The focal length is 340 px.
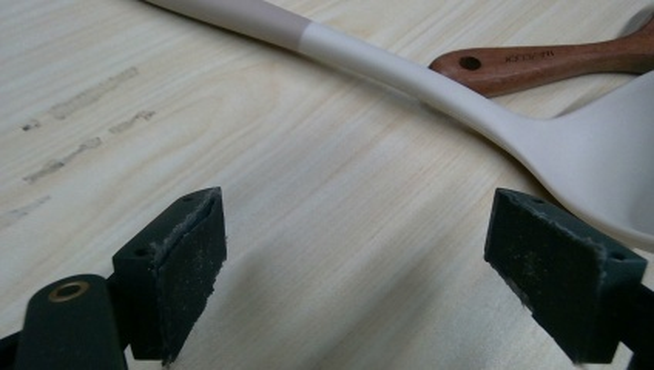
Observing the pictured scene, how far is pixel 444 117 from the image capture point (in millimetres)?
149

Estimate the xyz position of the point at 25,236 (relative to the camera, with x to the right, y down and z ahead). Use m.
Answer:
(-0.106, 0.018, 0.116)

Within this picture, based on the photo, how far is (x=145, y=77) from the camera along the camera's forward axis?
0.15m

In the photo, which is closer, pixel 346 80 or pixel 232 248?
pixel 232 248

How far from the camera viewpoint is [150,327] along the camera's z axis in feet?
0.21

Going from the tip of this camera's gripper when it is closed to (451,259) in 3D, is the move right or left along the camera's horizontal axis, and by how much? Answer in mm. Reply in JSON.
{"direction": "right", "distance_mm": 35}

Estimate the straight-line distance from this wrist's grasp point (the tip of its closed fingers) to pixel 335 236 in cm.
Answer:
1.6

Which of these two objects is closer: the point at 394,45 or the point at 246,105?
the point at 246,105

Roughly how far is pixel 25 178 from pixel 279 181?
96mm

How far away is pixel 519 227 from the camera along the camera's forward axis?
81 millimetres

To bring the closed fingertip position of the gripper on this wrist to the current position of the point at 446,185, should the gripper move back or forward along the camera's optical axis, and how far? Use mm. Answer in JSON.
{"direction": "forward", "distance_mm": 21}

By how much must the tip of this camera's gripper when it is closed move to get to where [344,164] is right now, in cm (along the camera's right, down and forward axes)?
(-0.2, -1.6, 2.3)

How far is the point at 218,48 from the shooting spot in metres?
0.16

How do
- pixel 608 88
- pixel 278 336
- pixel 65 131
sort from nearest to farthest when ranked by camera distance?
pixel 278 336 → pixel 65 131 → pixel 608 88

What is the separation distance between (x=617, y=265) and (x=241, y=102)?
0.14 metres

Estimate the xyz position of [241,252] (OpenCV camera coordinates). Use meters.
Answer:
(-0.030, 0.024, 0.119)

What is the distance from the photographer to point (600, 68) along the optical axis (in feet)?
0.53

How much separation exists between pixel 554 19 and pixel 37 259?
26.3cm

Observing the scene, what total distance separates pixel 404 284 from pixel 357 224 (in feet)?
0.09

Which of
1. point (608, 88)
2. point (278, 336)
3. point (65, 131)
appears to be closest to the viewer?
point (278, 336)

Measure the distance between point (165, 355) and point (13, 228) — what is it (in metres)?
0.10

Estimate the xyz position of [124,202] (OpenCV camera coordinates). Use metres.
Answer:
(-0.076, 0.007, 0.124)

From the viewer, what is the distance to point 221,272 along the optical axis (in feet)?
0.38

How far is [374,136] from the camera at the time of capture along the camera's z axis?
0.14m

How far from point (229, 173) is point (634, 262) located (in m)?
0.12

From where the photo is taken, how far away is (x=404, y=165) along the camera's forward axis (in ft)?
0.45

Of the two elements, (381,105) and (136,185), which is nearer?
(136,185)
